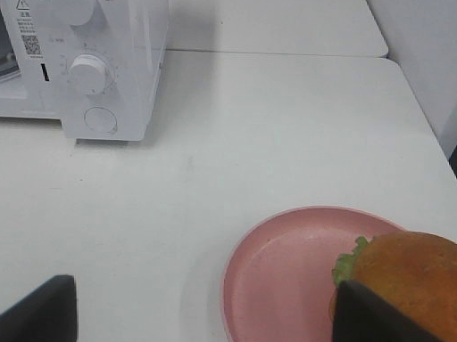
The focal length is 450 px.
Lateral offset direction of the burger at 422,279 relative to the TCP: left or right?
Right
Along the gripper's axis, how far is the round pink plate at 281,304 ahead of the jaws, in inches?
8.5 inches
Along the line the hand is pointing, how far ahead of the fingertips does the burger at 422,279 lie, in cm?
12.6 centimetres
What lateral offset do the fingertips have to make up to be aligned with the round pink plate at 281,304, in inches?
Right 2.5 inches
